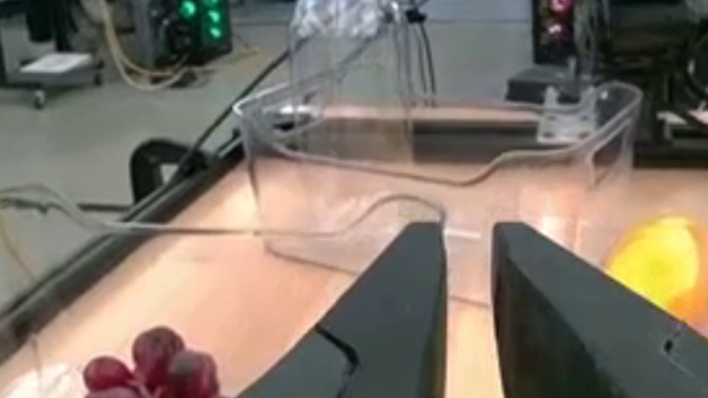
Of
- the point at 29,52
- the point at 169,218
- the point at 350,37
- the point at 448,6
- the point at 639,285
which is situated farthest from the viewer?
the point at 29,52

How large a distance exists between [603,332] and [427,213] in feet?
1.454

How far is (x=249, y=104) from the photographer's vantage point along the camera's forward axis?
0.579m

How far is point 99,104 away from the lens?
4.110 metres

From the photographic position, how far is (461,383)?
17.58 inches

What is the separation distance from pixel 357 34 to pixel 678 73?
0.336 metres

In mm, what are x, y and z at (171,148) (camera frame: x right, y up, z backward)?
(-159, 45, -738)

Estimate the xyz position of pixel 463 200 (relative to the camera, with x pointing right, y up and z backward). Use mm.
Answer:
(66, 0, -503)

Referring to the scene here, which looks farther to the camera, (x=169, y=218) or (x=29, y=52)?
(x=29, y=52)

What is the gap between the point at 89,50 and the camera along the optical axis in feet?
14.608

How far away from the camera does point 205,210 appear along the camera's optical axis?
2.235 feet

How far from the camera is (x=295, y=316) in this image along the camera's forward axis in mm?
522

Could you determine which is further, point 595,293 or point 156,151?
point 156,151

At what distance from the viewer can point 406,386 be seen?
67 millimetres

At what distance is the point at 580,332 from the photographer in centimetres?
7.5

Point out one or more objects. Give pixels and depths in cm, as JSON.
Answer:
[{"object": "fruit", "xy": [657, 264], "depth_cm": 45.0}]

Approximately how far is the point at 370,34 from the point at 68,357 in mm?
265

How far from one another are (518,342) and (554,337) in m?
0.013
